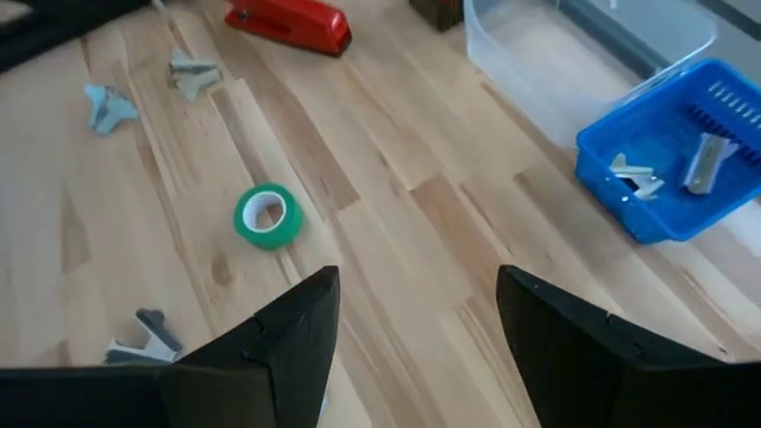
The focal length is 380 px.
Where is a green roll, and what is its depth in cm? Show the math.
Position in the image: (268, 195)
Opposite edges: (244, 193), (292, 240)
Apparent span = sqrt((292 - 244)^2 + (240 - 193)^2) = 67 px
Physical span ≈ 6.7 cm
Depth = focal length * physical span / apparent span = 380 * 6.7 / 67 = 38.0 cm
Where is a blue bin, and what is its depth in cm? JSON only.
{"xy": [706, 101], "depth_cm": 35.3}
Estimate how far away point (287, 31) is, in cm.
47.4
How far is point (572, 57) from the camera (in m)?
0.427
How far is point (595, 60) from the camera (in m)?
0.422
